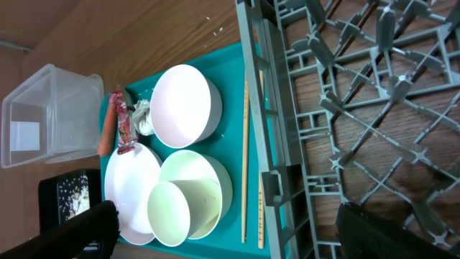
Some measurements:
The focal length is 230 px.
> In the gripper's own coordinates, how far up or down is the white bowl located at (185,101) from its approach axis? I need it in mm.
47 mm down
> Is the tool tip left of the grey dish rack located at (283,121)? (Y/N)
Y
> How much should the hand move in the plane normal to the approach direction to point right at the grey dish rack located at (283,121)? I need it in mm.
56 mm right; 21 mm down
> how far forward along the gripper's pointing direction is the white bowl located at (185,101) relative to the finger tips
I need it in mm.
292 mm
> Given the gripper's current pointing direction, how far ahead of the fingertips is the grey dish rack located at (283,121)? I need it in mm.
147 mm
